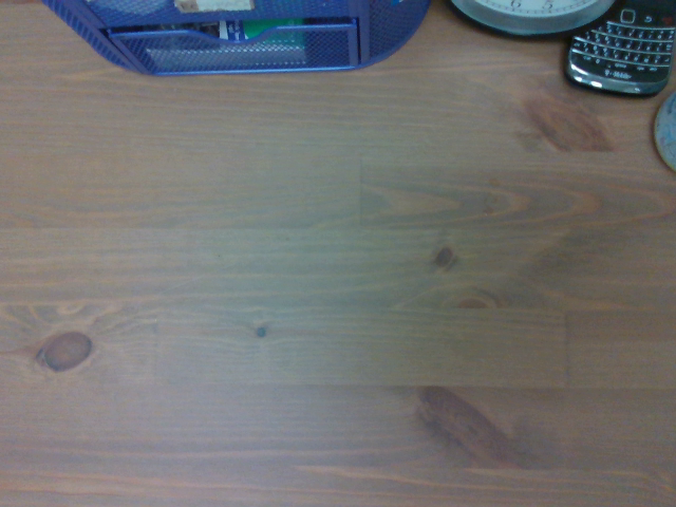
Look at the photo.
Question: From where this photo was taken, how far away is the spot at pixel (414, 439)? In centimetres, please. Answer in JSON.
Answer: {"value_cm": 37.6}

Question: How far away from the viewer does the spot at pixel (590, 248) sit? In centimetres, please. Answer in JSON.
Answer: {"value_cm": 38.0}

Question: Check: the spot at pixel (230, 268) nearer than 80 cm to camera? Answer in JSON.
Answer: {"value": true}

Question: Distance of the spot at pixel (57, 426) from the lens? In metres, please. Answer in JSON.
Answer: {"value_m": 0.385}

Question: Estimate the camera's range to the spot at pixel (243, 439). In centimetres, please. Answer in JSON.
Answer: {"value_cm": 38.0}

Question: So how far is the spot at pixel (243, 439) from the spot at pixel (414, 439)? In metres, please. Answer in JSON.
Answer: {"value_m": 0.101}

